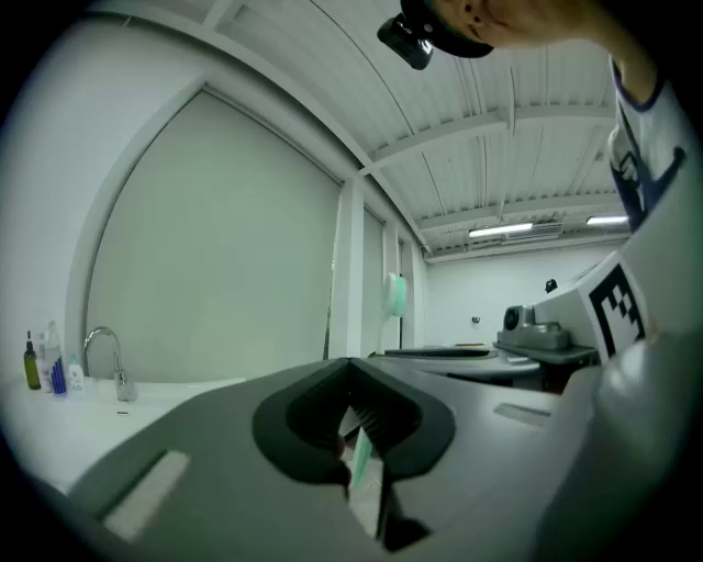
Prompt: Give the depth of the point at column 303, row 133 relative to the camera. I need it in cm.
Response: I'd estimate 111.6 centimeters.

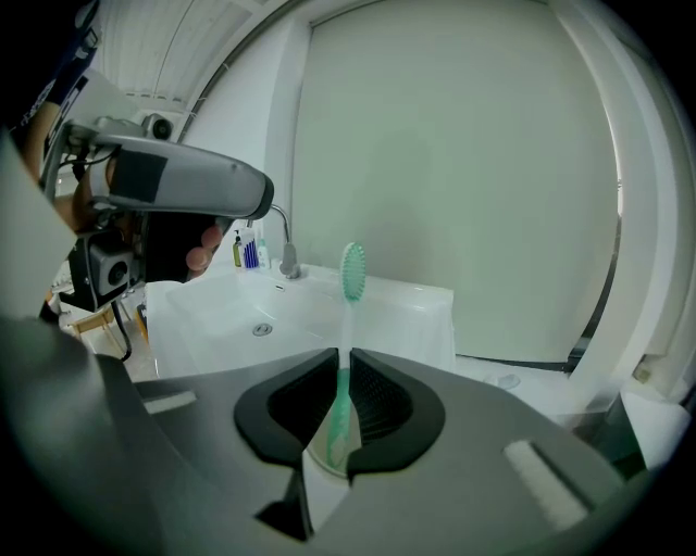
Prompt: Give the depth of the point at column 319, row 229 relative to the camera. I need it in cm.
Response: I'd estimate 76.8 centimeters.

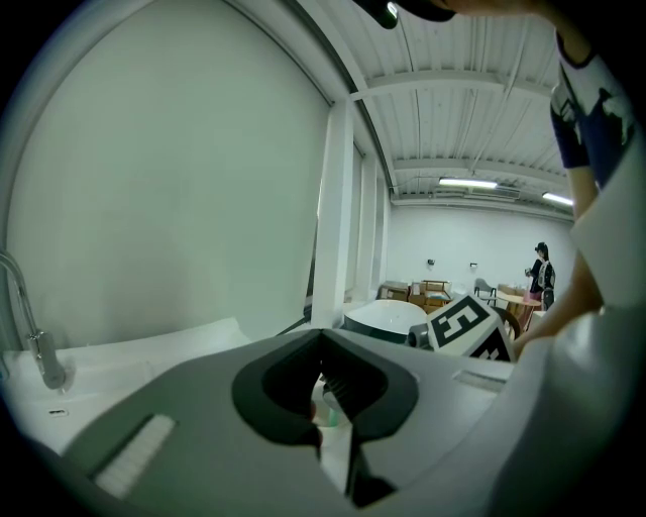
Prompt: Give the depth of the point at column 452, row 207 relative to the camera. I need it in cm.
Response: I'd estimate 320.3 centimeters.

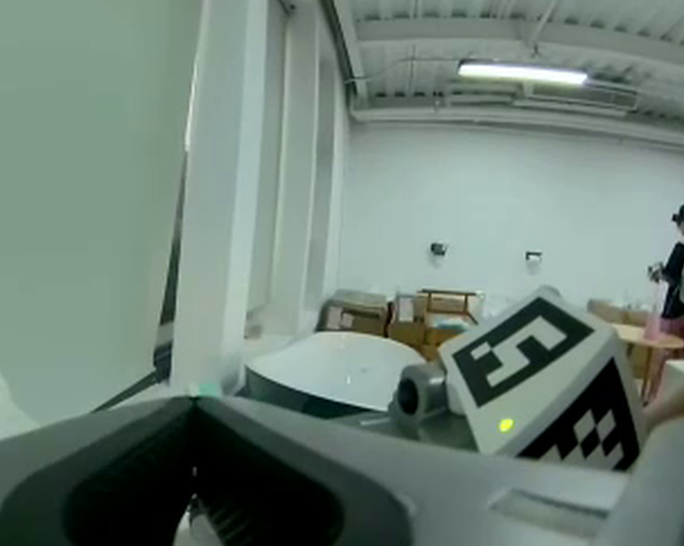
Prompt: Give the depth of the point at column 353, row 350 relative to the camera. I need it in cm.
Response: I'd estimate 149.9 centimeters.

